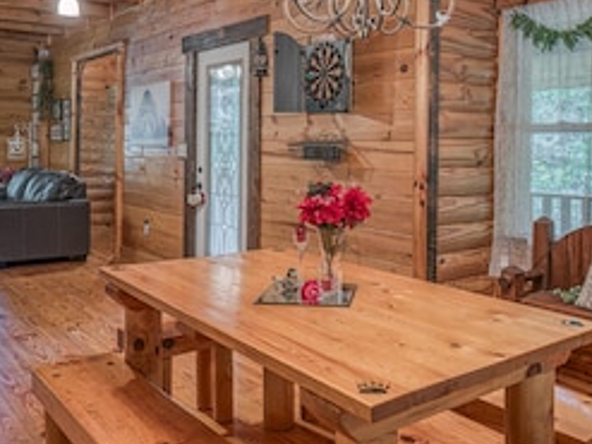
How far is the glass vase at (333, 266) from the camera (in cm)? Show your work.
Opposite edges: (332, 227), (332, 304)
Real span: about 24.4 cm
Apparent span = 304 - 227 = 77 px
Focal length: about 640 px
Distance from the camera = focal length * real span / apparent span = 640 * 24.4 / 77 = 202.8 cm
